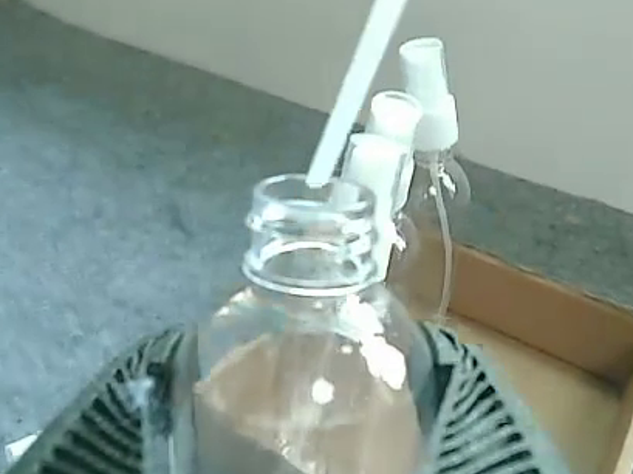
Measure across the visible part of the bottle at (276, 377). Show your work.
Physical size ≈ 4.0 cm
Endpoints: (173, 375), (432, 381)
Size in the image = √((432 - 173)² + (381 - 375)²) = 259 px
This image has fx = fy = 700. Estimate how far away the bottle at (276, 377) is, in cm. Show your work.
Distance from the camera = focal length · physical size / size in the image = 700 · 4.0 / 259 = 10.8 cm
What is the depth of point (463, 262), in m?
0.352
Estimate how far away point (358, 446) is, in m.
0.103
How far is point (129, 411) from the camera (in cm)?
9.9
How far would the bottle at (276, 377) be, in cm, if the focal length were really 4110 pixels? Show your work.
Distance from the camera = focal length · physical size / size in the image = 4110 · 4.0 / 259 = 63.5 cm
